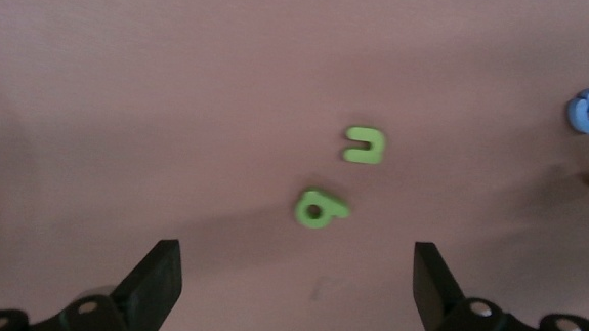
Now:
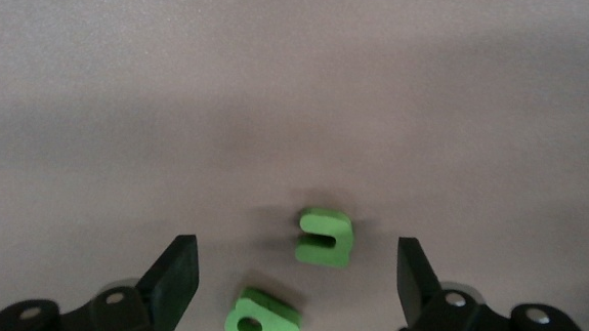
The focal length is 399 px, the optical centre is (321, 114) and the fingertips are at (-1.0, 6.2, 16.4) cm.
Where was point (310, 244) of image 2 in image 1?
[354, 148]
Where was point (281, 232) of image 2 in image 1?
[331, 143]
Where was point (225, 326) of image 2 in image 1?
[295, 213]
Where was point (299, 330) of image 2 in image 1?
[349, 211]
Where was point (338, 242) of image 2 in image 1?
[374, 146]
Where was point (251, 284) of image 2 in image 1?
[311, 184]
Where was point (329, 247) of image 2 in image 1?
[368, 149]
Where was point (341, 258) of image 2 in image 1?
[377, 157]
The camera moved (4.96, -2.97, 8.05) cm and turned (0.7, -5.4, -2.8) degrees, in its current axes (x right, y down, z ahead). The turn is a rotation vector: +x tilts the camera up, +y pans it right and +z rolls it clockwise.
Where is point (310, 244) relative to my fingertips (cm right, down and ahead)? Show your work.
In image 1: (354, 148)
Lens distortion: small
With the camera's turn undone = (354, 148) rotated by (-0.7, 5.4, 2.8) degrees = (390, 156)
Shift in y = 156 − 244 = -88 px
Pixels from centre = 156 − 114 = 42 px
Depth = (focal length × move down − pixels from centre × move ahead) / shift = (399 × (-2.97) − 42 × 8.05) / (-88) = (-1185.03 − 338.1) / (-88) = -1523.13 / (-88) = 17.3 cm
Right of the camera = (x − centre x) × depth / focal length = (310 − 321) × 17.3 / 399 = -0.5 cm
Down from the camera = (y − centre y) × depth / focal length = (244 − 114) × 17.3 / 399 = 5.6 cm
From the fingertips = (right, down, depth) − fingertips = (-0.5, 5.6, 17.3) − (-1.0, 6.2, 16.4) = (0.5, -0.6, 0.9) cm
Would the fingertips close on that exact spot? maybe
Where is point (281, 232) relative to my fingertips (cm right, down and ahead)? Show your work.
In image 1: (331, 143)
Lens distortion: small
With the camera's turn undone = (331, 143) rotated by (-0.7, 5.4, 2.8) degrees = (367, 149)
Shift in x = 367 − 281 = 86 px
Pixels from centre = 367 − 321 = 46 px
Depth = (focal length × move right − pixels from centre × move ahead) / shift = (399 × 4.96 − 46 × 8.05) / 86 = (1979.04 − 370.3) / 86 = 1608.74 / 86 = 18.7 cm
Right of the camera = (x − centre x) × depth / focal length = (281 − 321) × 18.7 / 399 = -1.9 cm
Down from the camera = (y − centre y) × depth / focal length = (232 − 114) × 18.7 / 399 = 5.5 cm
From the fingertips = (right, down, depth) − fingertips = (-1.9, 5.5, 18.7) − (-1.0, 6.2, 16.4) = (-0.9, -0.7, 2.3) cm
Would the fingertips close on that exact spot? no
